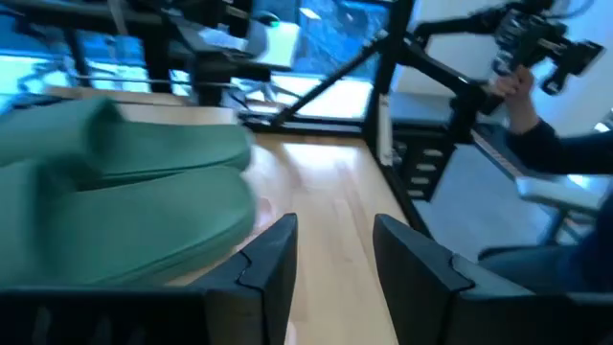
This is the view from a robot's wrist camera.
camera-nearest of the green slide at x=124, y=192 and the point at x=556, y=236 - The green slide at x=124, y=192
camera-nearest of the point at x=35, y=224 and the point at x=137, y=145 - The point at x=35, y=224
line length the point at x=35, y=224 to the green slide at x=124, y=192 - 6.0 cm
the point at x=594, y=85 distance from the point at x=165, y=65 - 275.3 cm
